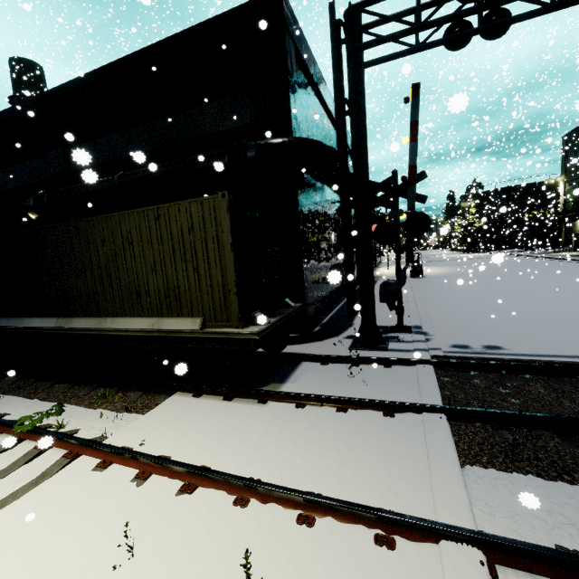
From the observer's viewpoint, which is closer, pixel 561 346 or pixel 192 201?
pixel 192 201

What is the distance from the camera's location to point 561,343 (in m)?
8.14

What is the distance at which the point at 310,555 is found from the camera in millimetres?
2758

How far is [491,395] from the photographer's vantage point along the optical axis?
5418 millimetres

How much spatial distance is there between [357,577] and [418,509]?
1001mm

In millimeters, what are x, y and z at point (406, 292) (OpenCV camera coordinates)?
(6861, 185, 16953)

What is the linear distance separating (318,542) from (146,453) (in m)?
2.68

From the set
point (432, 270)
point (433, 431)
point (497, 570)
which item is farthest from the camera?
point (432, 270)

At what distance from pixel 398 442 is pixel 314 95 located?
14.1 metres

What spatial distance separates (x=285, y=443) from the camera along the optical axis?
14.4ft

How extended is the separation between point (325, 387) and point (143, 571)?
13.3ft

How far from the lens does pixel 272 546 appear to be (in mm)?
2859

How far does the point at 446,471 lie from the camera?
355cm

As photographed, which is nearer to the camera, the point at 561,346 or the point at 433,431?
the point at 433,431

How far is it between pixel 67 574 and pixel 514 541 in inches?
163

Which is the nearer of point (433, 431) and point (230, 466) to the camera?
point (230, 466)

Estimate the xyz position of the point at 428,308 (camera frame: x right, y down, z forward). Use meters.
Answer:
(6.57, 0.92, 13.70)

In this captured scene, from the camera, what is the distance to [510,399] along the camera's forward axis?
207 inches

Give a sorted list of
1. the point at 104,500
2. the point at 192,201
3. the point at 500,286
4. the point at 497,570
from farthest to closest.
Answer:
the point at 500,286 > the point at 192,201 > the point at 104,500 > the point at 497,570

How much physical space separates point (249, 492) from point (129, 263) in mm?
5388

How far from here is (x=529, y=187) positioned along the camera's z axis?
53.7 meters

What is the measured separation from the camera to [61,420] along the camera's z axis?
5.82 metres

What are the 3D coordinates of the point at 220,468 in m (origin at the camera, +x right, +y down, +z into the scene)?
(-0.96, 2.47, 4.00)
